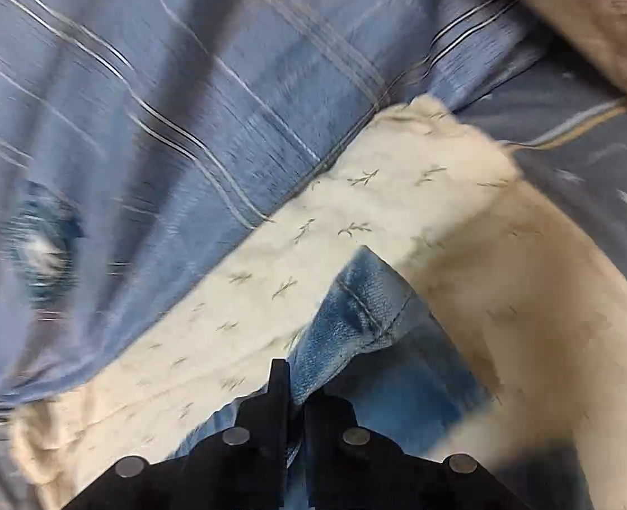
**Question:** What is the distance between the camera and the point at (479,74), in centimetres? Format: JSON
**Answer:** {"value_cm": 25.2}

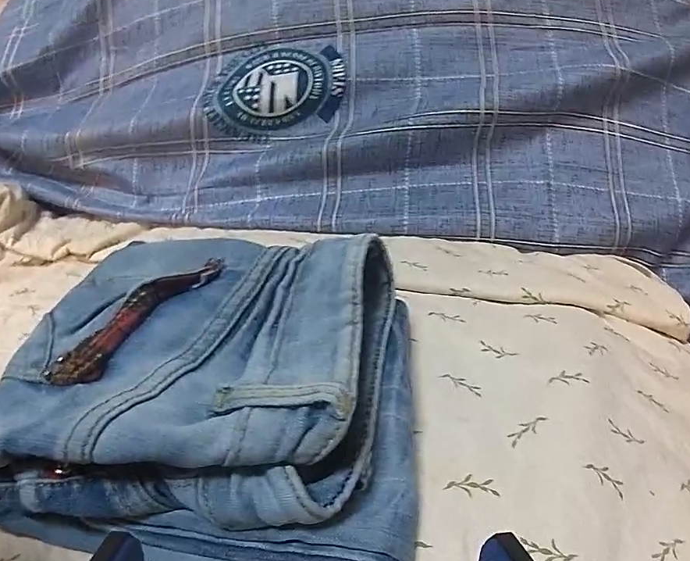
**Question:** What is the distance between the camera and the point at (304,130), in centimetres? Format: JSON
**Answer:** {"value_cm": 50.6}

